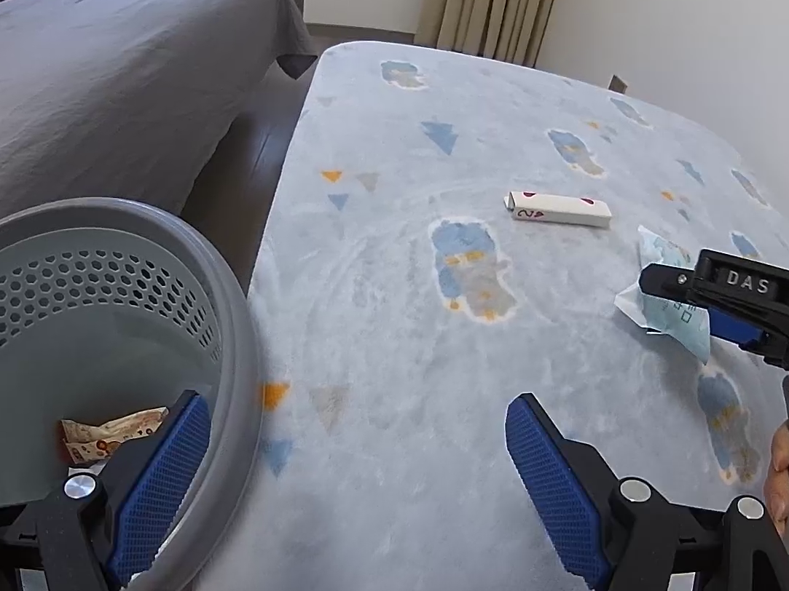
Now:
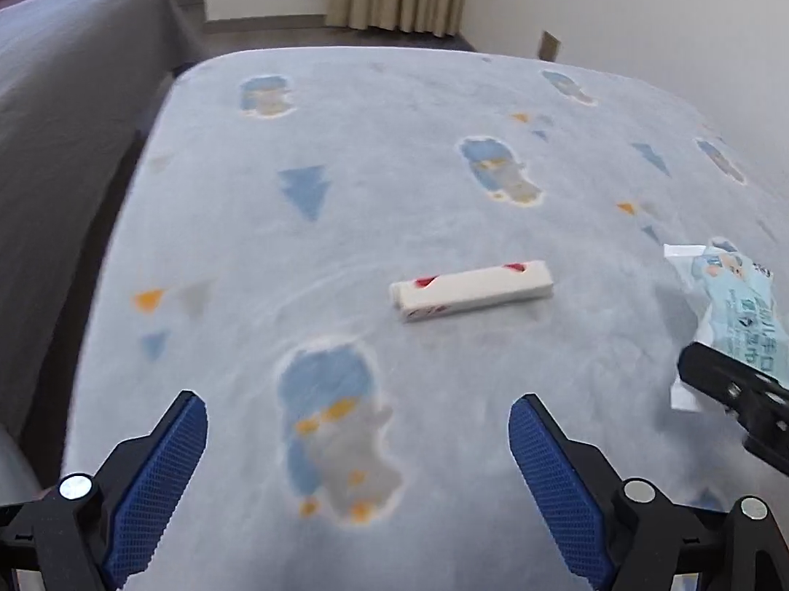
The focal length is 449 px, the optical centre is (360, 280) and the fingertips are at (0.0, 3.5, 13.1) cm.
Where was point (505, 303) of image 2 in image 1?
[579, 225]
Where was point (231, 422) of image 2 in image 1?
[399, 251]
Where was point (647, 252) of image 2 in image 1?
[680, 224]
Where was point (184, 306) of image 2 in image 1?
[361, 183]
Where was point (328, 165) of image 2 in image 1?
[456, 125]
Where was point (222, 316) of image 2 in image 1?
[390, 193]
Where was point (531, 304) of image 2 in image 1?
[596, 230]
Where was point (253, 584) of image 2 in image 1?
[414, 346]
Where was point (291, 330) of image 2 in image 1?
[438, 208]
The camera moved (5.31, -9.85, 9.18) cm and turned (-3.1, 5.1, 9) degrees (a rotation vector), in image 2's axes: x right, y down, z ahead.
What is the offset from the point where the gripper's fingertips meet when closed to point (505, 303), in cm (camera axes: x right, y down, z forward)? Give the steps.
Match in image 1: (579, 225)
Lens distortion: too large to triangulate
Depth by eye ≈ 24.0 cm
Right of the camera ≈ 8.1 cm
Down from the camera ≈ 1.3 cm
From the fingertips = (right, down, depth) − fingertips = (8.1, 1.3, 24.0) − (0.0, 3.5, 13.1) = (8.1, -2.2, 10.9) cm
Is that point where the fingertips would close? no
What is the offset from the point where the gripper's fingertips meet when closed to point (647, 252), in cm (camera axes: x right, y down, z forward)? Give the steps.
Match in image 1: (680, 224)
Lens distortion: too large to triangulate
Depth by eye ≈ 27.9 cm
Right of the camera ≈ 21.0 cm
Down from the camera ≈ -2.1 cm
From the fingertips = (right, down, depth) − fingertips = (21.0, -2.1, 27.9) − (0.0, 3.5, 13.1) = (21.0, -5.6, 14.8) cm
Is that point where the fingertips would close? no
